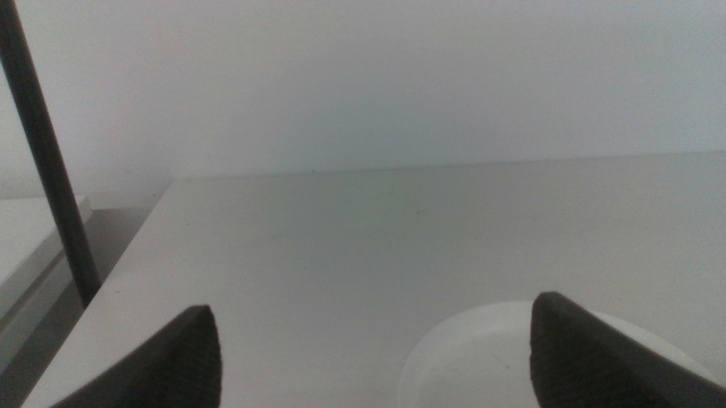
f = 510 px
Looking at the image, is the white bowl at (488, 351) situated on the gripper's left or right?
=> right
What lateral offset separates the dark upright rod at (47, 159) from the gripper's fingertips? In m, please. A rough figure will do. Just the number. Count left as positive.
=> +0.24
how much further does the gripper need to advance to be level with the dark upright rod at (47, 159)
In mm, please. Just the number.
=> 281
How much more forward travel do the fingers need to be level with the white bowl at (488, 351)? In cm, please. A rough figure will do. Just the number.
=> 18
